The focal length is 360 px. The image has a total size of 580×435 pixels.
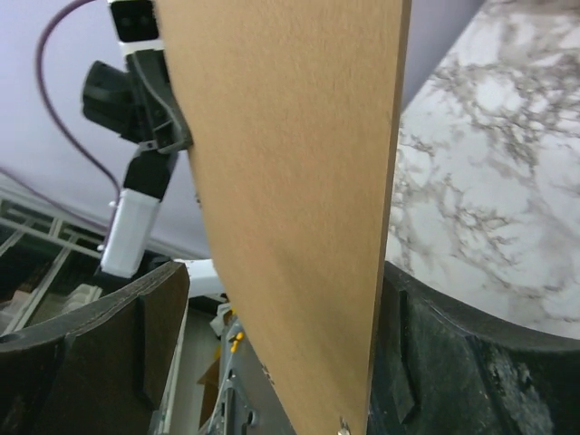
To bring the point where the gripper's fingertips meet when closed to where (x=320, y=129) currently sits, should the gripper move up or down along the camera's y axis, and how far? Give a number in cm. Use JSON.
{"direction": "up", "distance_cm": 4.6}

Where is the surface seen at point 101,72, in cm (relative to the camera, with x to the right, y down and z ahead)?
(-21.7, -16.7, 40.2)

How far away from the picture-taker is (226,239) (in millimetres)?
306

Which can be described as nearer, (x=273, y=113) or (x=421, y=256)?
(x=273, y=113)

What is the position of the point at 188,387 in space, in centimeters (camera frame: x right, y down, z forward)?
(-72.1, 117.0, 246.2)

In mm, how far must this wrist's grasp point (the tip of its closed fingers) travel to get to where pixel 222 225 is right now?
161

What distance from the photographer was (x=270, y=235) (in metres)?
0.181

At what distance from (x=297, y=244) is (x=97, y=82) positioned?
1.217ft

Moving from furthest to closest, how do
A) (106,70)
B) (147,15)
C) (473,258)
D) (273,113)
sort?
(473,258)
(106,70)
(147,15)
(273,113)

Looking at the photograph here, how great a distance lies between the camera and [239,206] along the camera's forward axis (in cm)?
22.2

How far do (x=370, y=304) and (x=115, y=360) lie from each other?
0.232 ft

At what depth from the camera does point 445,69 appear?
0.685 m

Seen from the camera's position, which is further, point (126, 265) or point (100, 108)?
point (126, 265)

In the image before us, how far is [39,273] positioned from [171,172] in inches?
110.07

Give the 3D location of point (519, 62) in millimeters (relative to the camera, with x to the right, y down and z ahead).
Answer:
(342, -236, 528)

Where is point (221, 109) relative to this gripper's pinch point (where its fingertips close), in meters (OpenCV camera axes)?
(-0.033, -0.081, 0.049)

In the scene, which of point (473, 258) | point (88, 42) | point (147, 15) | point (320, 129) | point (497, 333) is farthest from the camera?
point (88, 42)

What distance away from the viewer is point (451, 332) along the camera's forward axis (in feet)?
0.238

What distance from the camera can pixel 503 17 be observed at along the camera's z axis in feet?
1.967

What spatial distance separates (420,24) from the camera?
0.723m

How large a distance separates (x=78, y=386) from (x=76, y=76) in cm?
80.5

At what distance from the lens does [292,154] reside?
0.419 feet

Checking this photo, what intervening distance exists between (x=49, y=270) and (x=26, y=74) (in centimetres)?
247.0

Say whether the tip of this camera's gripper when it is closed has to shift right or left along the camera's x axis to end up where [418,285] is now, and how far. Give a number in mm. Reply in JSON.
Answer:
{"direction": "right", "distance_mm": 44}

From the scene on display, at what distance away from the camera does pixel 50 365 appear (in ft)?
0.204

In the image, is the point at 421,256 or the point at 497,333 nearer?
the point at 497,333

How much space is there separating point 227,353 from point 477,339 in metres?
1.037
